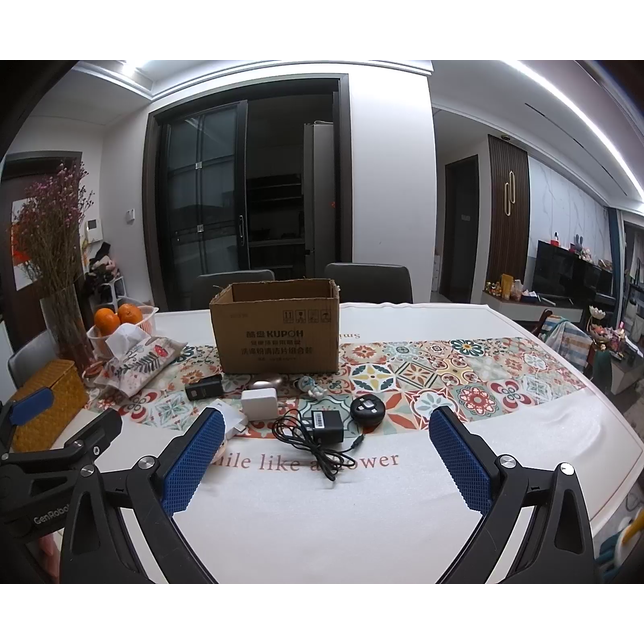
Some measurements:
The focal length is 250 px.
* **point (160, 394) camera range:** 0.40 meters.
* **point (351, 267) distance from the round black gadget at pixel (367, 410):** 0.77 meters.
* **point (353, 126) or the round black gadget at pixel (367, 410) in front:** The round black gadget at pixel (367, 410).
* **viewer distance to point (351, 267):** 1.01 meters.
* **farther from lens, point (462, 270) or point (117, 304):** Point (462, 270).
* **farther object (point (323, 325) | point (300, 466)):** Point (323, 325).
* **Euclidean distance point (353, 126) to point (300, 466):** 1.78 meters.
